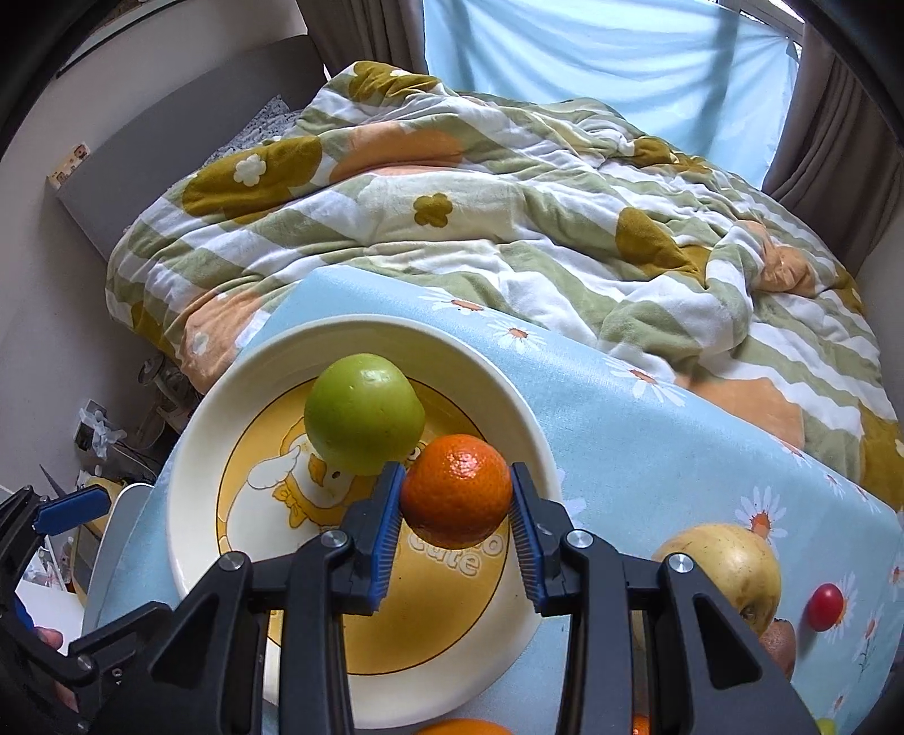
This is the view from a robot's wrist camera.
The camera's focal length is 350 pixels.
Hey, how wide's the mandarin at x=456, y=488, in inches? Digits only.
1.3

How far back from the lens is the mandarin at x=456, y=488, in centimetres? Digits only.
9.7

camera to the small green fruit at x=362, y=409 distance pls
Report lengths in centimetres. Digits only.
13.0

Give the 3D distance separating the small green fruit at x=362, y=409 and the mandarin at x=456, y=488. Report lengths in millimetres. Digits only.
53

